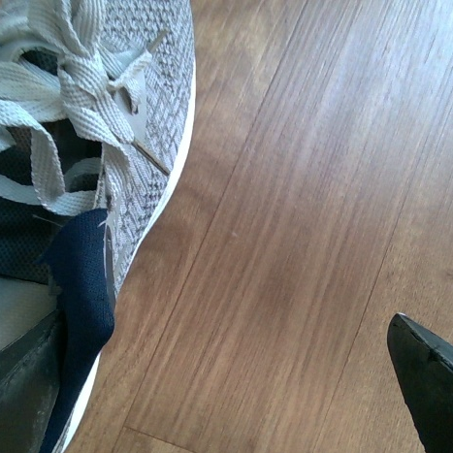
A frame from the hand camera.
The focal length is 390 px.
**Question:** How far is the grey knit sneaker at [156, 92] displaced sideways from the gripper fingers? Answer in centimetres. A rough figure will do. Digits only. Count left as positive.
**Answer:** 2

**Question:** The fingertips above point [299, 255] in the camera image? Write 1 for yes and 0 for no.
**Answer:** 0

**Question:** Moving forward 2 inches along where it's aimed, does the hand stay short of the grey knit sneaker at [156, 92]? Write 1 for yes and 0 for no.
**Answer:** 1

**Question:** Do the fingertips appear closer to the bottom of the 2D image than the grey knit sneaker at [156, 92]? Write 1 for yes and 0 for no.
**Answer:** 1

